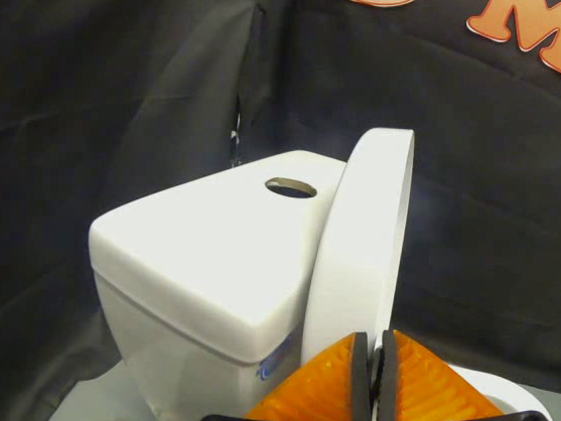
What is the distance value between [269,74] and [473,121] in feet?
2.173

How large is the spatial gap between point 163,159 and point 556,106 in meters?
1.163

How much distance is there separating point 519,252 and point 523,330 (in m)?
0.379

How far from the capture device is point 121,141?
33.44 inches

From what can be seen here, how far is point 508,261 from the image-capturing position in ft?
2.715

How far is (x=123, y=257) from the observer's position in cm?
18.3

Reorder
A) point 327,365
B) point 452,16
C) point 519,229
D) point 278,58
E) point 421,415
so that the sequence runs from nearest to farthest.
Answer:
point 421,415 → point 327,365 → point 452,16 → point 519,229 → point 278,58

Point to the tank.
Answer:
[213, 263]

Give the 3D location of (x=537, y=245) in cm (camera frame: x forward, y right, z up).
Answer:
(77.3, 76.3, -12.9)

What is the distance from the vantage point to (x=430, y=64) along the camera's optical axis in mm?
770

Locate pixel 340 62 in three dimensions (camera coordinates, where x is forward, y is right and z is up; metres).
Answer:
(0.884, 0.155, 0.505)

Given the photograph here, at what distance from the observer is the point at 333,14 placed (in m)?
0.851

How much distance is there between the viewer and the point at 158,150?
3.056 feet

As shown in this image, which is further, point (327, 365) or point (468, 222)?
point (468, 222)

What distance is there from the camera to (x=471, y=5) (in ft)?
2.137

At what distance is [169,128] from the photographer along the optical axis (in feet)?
3.034

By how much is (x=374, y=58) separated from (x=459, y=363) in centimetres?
117.6

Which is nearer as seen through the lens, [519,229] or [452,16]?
[452,16]
